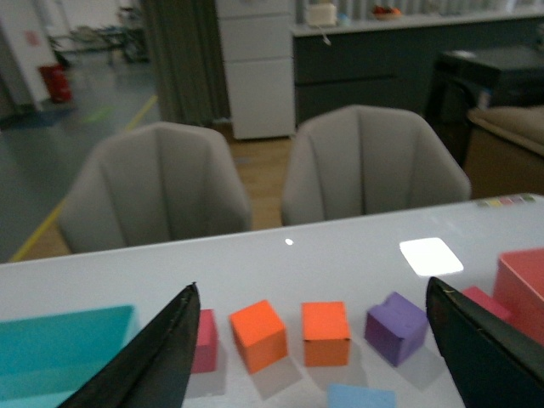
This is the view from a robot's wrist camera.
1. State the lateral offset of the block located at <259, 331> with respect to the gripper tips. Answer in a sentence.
Centering the tool tip on the block located at <259, 331> calls for a sideways translation of 2.4 cm to the left.
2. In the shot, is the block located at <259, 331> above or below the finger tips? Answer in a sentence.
The block located at <259, 331> appears below the finger tips in the shot.
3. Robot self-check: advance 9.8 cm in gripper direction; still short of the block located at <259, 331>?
Yes.
